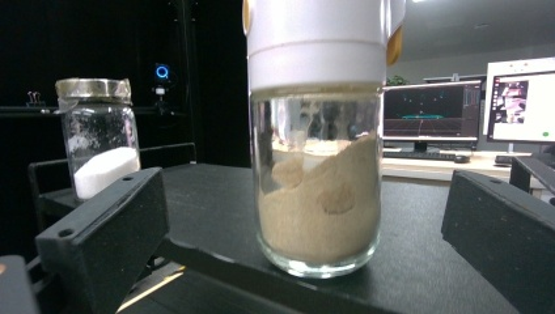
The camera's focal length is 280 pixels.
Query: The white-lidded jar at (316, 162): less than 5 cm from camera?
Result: nope
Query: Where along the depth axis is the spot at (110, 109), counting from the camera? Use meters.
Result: 0.240 m
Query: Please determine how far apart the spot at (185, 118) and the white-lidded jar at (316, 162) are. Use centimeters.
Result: 156.1 cm
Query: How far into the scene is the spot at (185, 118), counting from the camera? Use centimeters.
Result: 156.2 cm
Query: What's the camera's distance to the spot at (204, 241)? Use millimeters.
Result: 161 mm
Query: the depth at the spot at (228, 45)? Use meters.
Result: 1.466 m
